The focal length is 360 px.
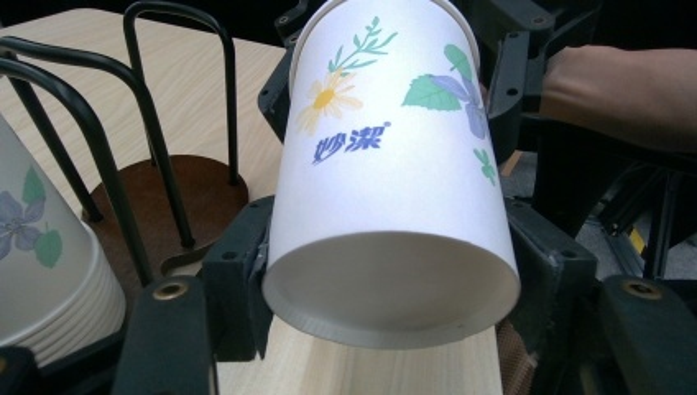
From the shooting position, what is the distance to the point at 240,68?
1.497 feet

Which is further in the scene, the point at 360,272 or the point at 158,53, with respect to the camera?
the point at 158,53

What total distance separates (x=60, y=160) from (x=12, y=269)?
10.0cm

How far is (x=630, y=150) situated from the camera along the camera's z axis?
0.358 metres

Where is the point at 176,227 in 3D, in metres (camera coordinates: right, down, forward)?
(-0.113, 0.020, 0.233)

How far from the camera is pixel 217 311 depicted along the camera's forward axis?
0.227 ft

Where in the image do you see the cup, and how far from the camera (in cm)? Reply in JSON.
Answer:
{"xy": [387, 180], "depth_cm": 5.7}

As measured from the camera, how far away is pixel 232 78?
0.725 ft

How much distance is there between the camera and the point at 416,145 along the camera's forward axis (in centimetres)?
6.1

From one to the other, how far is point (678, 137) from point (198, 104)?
432 mm

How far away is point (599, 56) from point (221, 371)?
0.329m

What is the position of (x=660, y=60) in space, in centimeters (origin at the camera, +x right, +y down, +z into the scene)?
(22.8, -10.1, 26.0)

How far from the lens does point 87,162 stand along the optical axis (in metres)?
0.285

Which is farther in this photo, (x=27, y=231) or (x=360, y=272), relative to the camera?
(x=27, y=231)

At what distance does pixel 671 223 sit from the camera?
1171 millimetres

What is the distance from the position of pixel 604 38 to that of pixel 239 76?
15.81 inches

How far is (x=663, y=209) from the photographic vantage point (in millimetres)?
1148

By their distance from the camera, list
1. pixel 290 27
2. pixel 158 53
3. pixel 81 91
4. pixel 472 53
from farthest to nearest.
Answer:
pixel 158 53 → pixel 81 91 → pixel 290 27 → pixel 472 53
